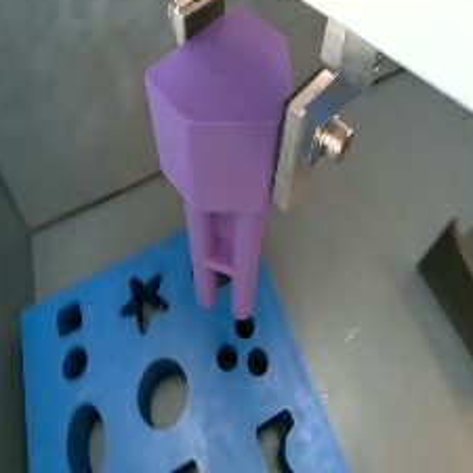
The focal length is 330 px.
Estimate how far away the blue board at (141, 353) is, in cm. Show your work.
Real size: about 24.8 cm
Edges: (24, 353), (299, 353)
Size in the image = 299 - 24 = 275 px
Distance = focal length * real size / size in the image = 330 * 24.8 / 275 = 29.8 cm
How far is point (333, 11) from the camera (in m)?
0.079
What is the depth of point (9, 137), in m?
0.384
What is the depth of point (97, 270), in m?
0.385
